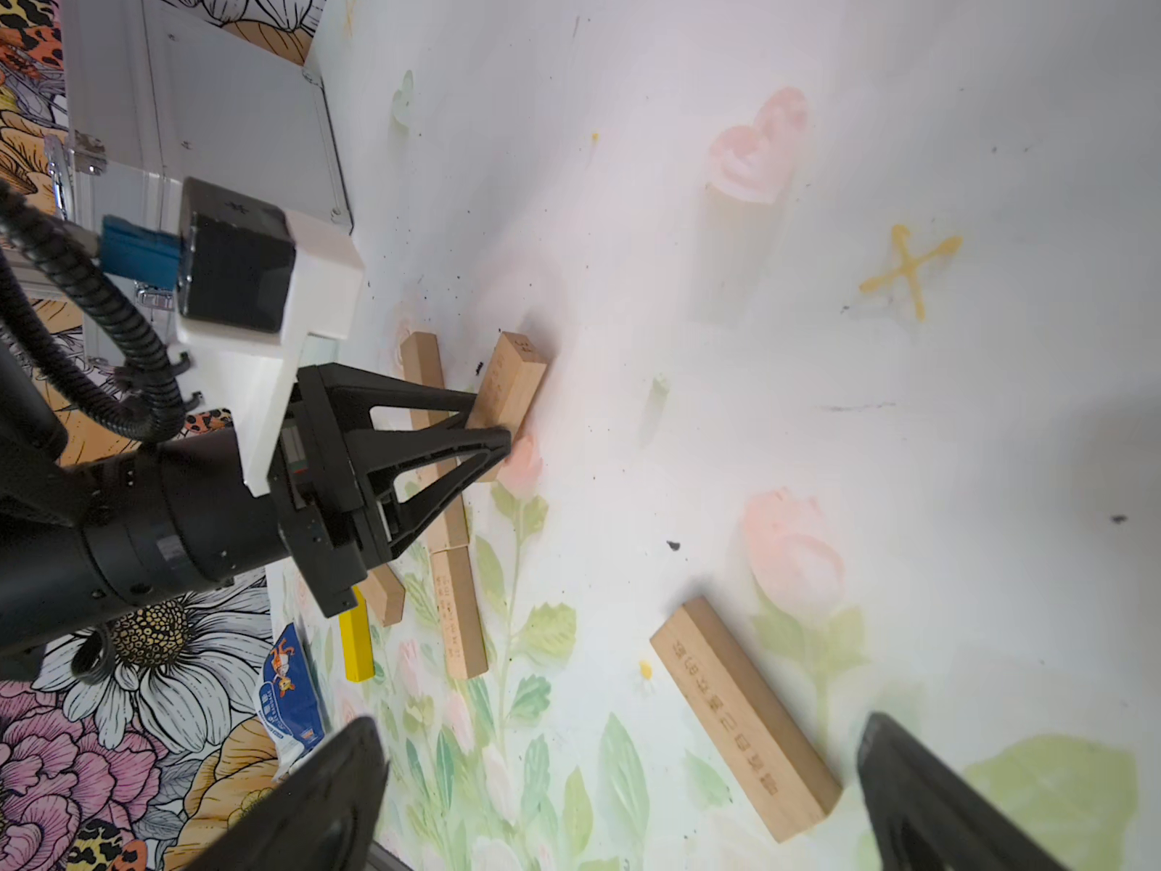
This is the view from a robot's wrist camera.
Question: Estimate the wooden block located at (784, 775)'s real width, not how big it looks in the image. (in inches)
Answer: 1.1

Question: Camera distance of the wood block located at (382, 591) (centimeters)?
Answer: 38.3

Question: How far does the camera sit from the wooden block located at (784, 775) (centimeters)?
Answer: 16.2

